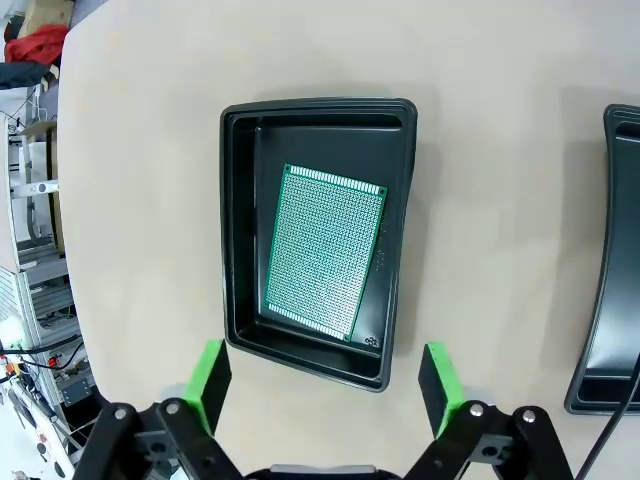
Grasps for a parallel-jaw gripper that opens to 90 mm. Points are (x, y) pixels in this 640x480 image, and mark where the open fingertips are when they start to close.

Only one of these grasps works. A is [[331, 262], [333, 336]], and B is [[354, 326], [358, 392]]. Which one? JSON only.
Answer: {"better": "B", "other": "misses"}

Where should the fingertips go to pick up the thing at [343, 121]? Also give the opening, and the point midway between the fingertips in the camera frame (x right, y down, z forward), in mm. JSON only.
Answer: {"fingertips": [[369, 248], [436, 258]], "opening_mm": 46, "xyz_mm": [54, 3, 230]}

